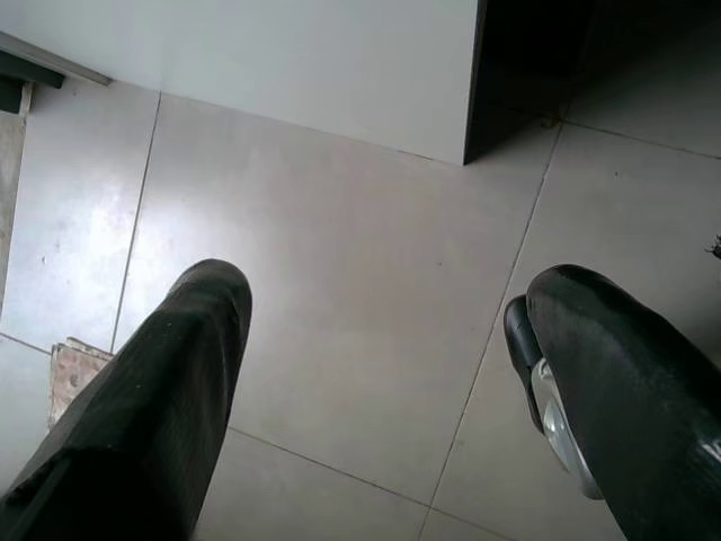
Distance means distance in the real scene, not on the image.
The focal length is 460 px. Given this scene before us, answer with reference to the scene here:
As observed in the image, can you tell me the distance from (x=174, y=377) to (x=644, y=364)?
6.7cm

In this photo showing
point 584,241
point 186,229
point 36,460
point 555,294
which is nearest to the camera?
point 36,460

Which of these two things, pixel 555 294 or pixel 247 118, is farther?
pixel 247 118

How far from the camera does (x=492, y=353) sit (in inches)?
25.88

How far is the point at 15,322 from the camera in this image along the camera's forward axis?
0.841 m

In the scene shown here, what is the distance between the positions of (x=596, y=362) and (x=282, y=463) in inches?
30.06

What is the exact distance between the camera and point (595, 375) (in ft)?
0.255

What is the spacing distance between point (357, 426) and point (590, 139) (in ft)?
1.740

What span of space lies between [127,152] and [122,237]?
0.140 meters

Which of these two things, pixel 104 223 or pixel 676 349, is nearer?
pixel 676 349

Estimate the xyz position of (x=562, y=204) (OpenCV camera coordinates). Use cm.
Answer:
(26.4, -8.7, 61.2)

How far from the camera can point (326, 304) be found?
698 millimetres

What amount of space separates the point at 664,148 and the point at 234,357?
0.660 meters

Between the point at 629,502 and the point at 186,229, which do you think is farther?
the point at 186,229

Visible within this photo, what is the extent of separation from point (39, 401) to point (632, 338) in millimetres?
1034

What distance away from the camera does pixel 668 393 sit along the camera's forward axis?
0.062 m

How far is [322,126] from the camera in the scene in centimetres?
61.5

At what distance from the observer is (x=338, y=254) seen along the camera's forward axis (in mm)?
683

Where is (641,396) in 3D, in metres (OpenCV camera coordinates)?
(0.040, 0.018, 0.066)

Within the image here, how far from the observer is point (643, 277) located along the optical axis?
60.5 centimetres

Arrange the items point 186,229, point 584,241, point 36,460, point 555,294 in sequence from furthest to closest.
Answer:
point 186,229
point 584,241
point 555,294
point 36,460

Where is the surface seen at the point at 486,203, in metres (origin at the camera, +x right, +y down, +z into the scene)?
(0.166, -0.091, 0.631)

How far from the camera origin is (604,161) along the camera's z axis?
59.5 centimetres
